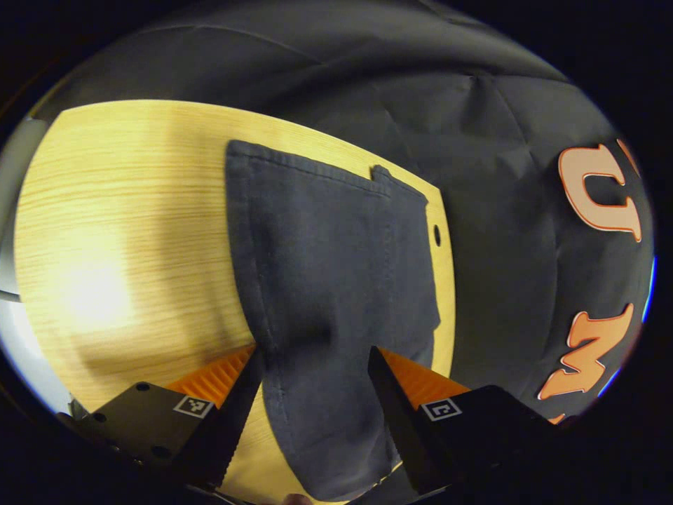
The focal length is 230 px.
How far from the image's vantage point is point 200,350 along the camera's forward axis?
108 mm

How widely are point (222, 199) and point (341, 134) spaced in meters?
0.80

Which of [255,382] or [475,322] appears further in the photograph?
[475,322]

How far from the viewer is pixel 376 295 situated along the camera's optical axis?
10.33 inches

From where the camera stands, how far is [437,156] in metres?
0.65

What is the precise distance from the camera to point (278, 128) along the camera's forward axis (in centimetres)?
17.8

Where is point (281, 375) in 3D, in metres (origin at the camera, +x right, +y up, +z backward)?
(-0.041, -0.109, -0.146)

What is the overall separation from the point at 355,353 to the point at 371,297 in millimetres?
76

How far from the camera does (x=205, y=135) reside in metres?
0.12

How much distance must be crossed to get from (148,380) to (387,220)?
1.060 feet

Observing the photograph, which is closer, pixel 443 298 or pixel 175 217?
pixel 175 217

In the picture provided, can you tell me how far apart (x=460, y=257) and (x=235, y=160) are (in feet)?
2.37

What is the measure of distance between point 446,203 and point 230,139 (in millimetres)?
707

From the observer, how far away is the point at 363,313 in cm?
23.8

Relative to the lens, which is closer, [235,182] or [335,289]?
[235,182]

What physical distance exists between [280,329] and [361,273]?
4.69 inches

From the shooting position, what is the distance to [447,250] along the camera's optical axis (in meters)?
0.61

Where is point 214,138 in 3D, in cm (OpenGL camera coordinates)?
(-8.8, 9.7, -12.8)

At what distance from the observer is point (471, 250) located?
644 mm

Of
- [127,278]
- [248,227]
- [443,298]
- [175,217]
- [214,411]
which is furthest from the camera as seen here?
[443,298]

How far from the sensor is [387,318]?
0.919 ft

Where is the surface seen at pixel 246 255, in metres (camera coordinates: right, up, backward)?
(-0.060, -0.002, -0.142)

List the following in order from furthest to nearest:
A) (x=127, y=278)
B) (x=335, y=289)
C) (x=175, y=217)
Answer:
(x=335, y=289), (x=175, y=217), (x=127, y=278)
